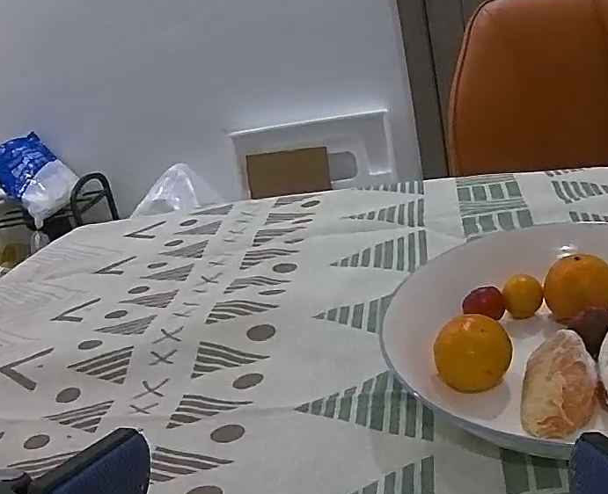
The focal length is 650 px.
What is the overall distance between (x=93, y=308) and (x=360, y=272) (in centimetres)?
21.6

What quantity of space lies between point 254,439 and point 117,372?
128 millimetres

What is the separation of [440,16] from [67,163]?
1291mm

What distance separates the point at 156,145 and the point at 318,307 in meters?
1.70

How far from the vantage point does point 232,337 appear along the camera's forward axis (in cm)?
41.9

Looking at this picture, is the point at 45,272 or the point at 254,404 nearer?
the point at 254,404

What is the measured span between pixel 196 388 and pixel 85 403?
0.08 meters

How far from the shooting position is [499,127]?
2.516 feet

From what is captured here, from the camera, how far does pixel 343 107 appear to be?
1.84m

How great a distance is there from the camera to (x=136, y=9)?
1.85 meters

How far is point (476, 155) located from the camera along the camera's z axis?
0.76 metres

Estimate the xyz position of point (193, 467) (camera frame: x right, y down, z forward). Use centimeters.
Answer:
(-5.8, 11.1, 31.8)

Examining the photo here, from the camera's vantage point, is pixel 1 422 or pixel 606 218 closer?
pixel 1 422

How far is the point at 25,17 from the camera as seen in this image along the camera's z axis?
6.347ft

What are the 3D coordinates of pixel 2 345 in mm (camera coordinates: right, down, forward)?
(-243, 76, 485)

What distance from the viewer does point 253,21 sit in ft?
5.90

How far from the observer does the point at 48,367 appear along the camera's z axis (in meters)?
0.43

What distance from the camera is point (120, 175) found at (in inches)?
82.12

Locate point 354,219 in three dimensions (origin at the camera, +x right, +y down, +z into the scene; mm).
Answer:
(43, -24, 565)

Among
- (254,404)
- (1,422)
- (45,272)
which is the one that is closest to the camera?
(254,404)

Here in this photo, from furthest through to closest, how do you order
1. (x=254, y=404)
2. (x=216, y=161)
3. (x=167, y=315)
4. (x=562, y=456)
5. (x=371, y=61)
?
(x=216, y=161)
(x=371, y=61)
(x=167, y=315)
(x=254, y=404)
(x=562, y=456)

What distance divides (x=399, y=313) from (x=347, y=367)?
0.159 ft
